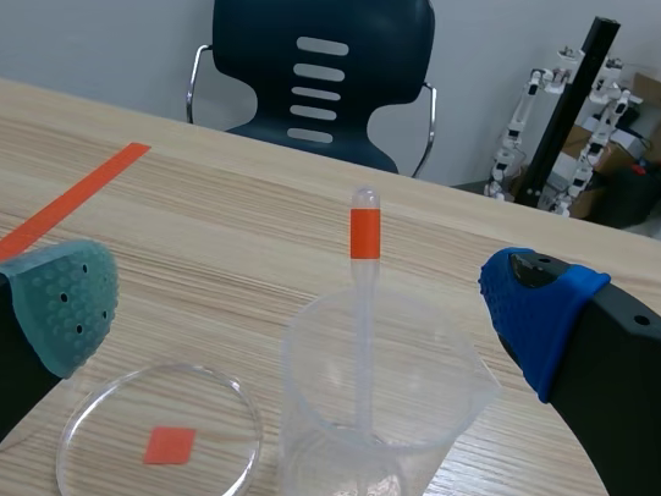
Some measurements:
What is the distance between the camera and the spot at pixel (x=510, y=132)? ~1.82 m
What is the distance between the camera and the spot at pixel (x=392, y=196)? ~0.46 m
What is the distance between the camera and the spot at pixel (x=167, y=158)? ~0.45 m
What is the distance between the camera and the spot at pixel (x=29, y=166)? ~0.40 m
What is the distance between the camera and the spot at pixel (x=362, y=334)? ~0.20 m
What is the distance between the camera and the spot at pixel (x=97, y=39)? ~1.03 m
